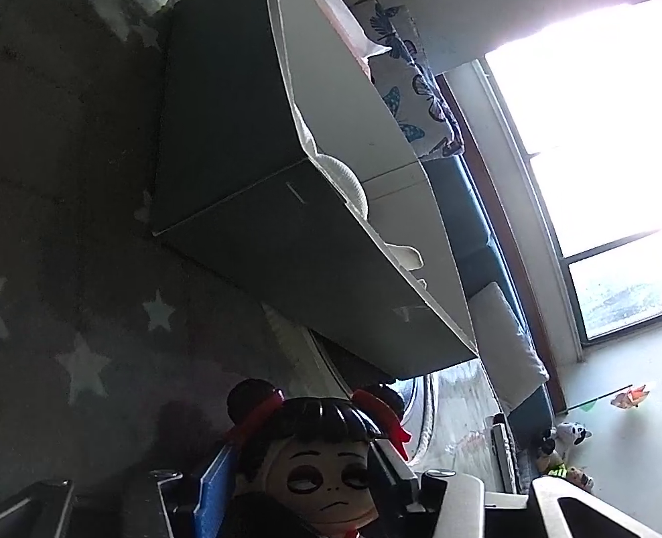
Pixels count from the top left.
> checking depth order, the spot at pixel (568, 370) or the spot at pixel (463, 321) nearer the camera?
The spot at pixel (463, 321).
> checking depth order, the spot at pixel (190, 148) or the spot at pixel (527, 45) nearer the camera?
The spot at pixel (190, 148).
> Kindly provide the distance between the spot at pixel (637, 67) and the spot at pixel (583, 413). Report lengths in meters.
2.03 m.
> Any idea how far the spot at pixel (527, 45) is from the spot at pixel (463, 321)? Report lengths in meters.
2.57 m.
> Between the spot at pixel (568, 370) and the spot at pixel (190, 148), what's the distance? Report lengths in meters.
3.29 m.
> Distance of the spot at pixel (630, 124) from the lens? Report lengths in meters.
2.44 m.
